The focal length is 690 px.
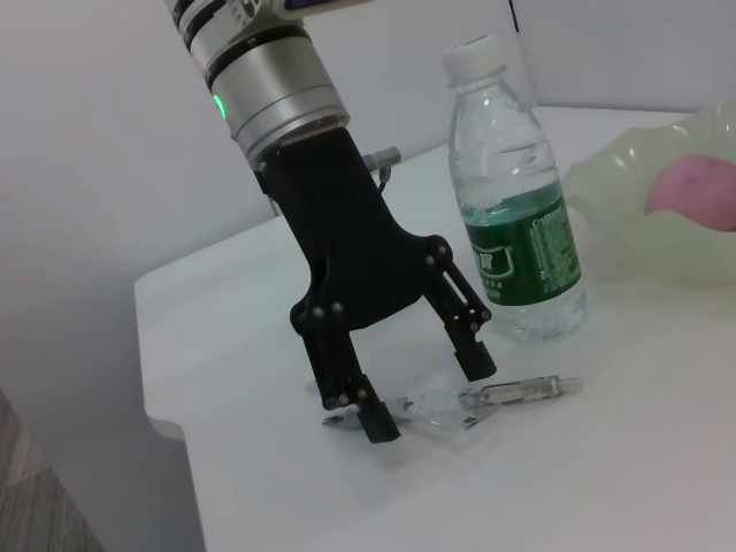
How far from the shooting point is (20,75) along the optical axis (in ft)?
2.592

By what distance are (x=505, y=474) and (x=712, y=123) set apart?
1.178ft

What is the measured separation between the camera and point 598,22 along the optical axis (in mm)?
816

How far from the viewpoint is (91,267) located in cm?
87.5

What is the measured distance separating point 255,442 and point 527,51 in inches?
29.42

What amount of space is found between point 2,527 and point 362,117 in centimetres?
175.3

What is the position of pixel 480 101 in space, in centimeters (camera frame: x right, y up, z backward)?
(5.7, 9.6, -38.0)

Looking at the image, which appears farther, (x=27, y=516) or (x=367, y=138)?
(x=27, y=516)

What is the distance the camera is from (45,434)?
91.3 cm

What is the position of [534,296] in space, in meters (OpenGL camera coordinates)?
(0.093, -0.011, -0.408)

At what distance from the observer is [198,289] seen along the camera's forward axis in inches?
29.77

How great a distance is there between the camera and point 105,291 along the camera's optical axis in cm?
89.0

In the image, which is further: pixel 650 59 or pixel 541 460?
pixel 650 59

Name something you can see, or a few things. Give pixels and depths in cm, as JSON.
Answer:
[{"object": "bottle", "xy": [511, 220], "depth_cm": 39.0}, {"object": "ruler", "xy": [432, 411], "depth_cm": 38.7}]

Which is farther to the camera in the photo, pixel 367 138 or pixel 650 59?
pixel 367 138

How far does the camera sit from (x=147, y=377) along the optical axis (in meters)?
0.583

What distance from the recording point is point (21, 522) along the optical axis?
1.993m

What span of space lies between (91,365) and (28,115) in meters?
0.318
